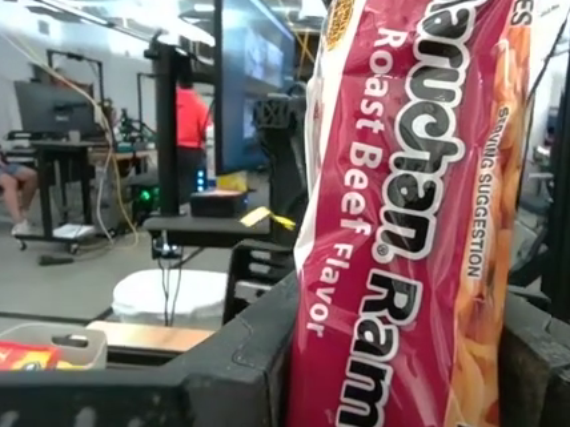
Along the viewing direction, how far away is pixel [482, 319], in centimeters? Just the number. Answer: 6.5
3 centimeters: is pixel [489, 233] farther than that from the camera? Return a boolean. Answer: True
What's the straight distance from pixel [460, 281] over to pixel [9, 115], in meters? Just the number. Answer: 5.988
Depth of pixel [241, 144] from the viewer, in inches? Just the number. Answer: 38.4
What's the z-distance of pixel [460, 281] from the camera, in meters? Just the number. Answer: 0.067
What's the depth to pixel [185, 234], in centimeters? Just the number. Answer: 101.1
